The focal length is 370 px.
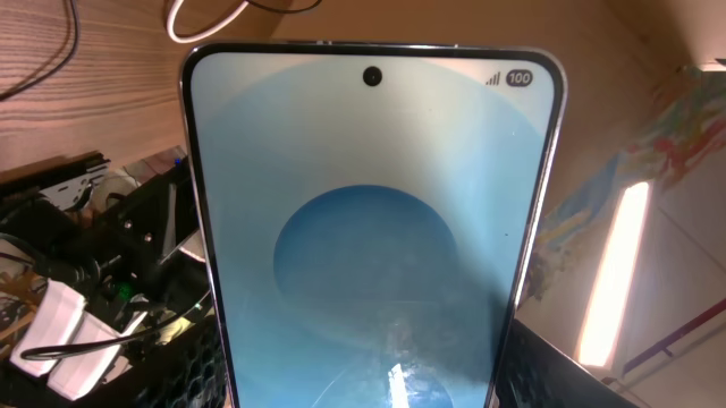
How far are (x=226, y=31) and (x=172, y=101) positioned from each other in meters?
0.156

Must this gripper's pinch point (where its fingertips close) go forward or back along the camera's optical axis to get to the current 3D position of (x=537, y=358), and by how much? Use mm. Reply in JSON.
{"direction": "back", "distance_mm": 24}

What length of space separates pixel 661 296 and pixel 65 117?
2640 mm

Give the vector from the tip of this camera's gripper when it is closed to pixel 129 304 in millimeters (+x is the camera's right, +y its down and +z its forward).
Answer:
(-279, 85, 341)

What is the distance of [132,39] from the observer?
1.477ft

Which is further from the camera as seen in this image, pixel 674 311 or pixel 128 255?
pixel 674 311

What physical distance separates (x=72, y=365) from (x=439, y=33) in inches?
34.00

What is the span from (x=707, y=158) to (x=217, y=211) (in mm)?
2782

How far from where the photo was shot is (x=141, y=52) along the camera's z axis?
0.483 meters

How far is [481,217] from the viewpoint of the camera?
0.076 metres

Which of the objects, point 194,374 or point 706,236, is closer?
point 194,374

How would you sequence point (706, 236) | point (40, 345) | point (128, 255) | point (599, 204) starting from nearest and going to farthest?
point (128, 255) → point (40, 345) → point (706, 236) → point (599, 204)

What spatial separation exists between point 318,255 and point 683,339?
263.0cm

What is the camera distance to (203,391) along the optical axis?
0.082 metres

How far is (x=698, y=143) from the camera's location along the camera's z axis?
2.087 metres

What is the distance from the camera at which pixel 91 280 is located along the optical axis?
42.9 cm

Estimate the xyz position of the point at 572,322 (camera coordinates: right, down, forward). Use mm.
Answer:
(1214, 683, 2122)

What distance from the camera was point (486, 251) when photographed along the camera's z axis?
0.259ft

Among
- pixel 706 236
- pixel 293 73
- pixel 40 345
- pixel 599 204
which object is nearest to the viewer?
pixel 293 73

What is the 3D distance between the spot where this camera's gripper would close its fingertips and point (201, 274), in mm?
399

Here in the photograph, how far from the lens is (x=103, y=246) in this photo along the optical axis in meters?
0.435

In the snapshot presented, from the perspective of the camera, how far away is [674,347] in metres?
1.963

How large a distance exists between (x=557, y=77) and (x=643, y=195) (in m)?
2.242

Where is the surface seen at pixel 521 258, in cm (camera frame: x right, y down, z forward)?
(3.4, 1.2, 7.9)

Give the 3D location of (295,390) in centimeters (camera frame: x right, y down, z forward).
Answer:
(-1.8, 4.9, 9.6)

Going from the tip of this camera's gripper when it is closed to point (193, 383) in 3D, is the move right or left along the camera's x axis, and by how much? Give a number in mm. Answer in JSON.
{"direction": "left", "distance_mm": 35}

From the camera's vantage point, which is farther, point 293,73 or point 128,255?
point 128,255
